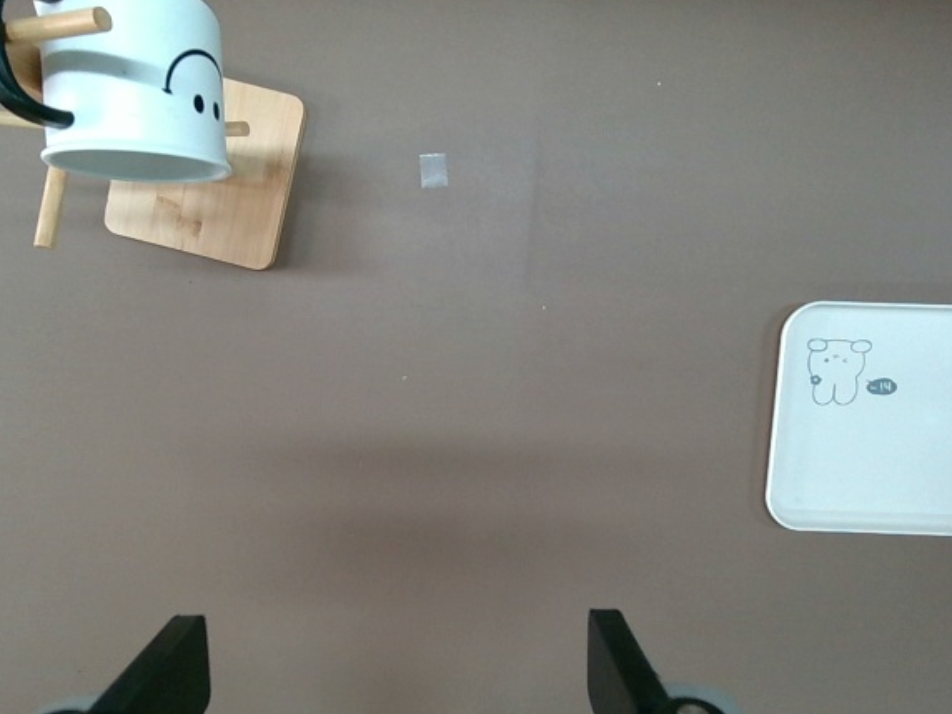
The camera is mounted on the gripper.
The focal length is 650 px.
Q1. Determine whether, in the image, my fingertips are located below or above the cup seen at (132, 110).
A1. below

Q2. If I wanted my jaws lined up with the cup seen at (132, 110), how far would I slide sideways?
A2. 0.14 m left

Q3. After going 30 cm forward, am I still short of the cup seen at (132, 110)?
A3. no

